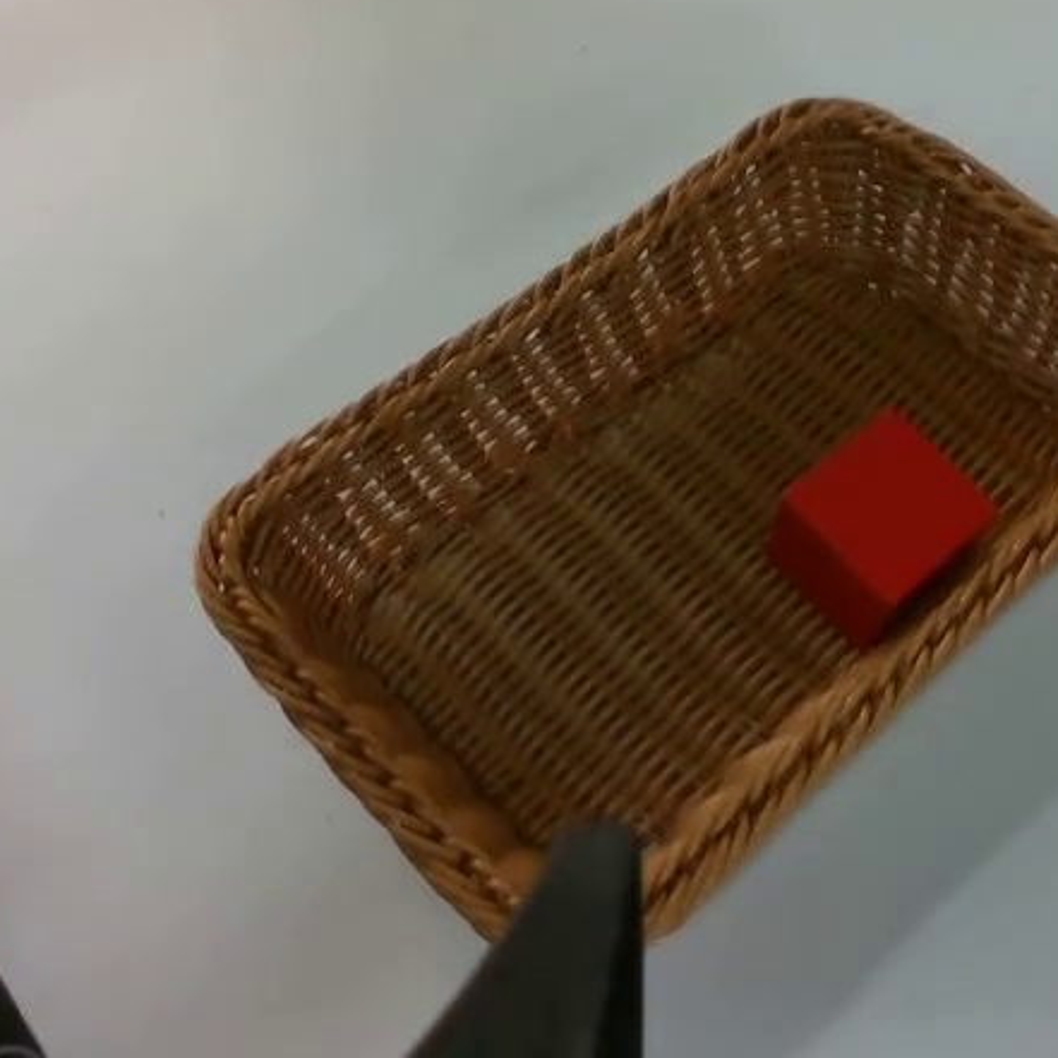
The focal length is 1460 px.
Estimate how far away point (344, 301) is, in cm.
56.1
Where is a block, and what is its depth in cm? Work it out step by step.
Location: (884, 512)
Edge pixels: (802, 593), (941, 454)
Apparent size = √((941 - 802)² + (593 - 454)²) = 197 px
Actual size ≈ 6.3 cm
Depth = focal length × actual size / apparent size = 1460 × 6.3 / 197 = 46.7 cm
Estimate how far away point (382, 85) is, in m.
0.62
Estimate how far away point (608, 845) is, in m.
0.11
